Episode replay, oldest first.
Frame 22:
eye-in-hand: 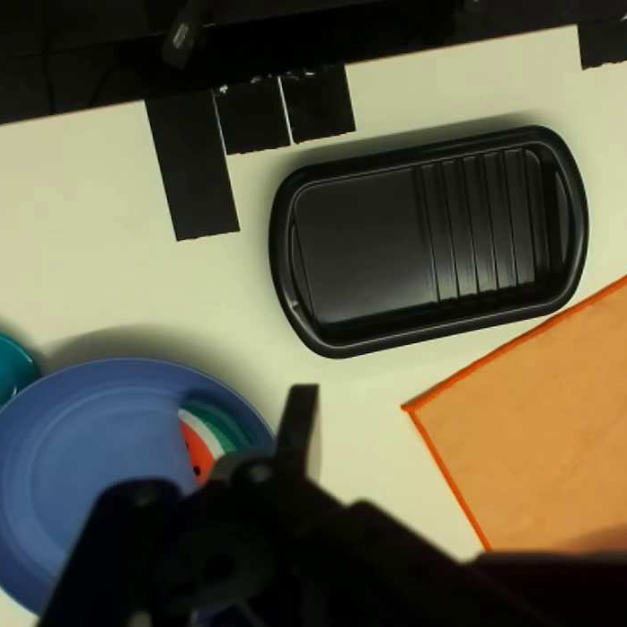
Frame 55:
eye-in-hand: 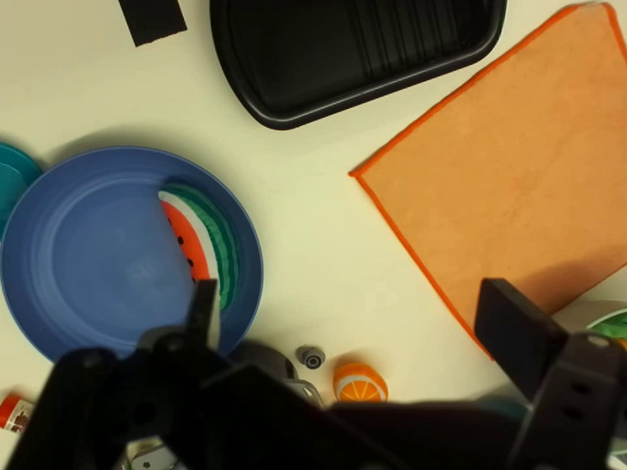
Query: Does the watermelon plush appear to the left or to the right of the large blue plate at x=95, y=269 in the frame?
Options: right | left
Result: right
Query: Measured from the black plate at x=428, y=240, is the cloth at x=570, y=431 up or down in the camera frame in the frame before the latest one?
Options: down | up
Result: down
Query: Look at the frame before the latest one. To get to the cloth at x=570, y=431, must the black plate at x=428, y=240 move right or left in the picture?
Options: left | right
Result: right
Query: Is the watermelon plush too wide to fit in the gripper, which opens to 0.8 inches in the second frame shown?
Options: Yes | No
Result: Yes
